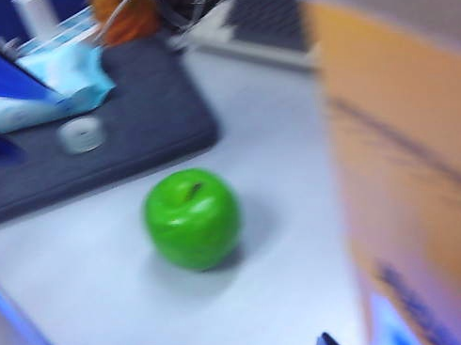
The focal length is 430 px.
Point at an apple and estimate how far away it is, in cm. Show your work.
Position in the image: (193, 218)
Endpoints: (157, 183), (229, 254)
Size in the image = √((229 − 157)² + (254 − 183)²) = 101 px
Actual size ≈ 8.2 cm
Depth = focal length × actual size / size in the image = 430 × 8.2 / 101 = 34.9 cm
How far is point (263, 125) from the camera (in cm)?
49.1
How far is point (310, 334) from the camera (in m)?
0.31
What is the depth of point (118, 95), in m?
0.56
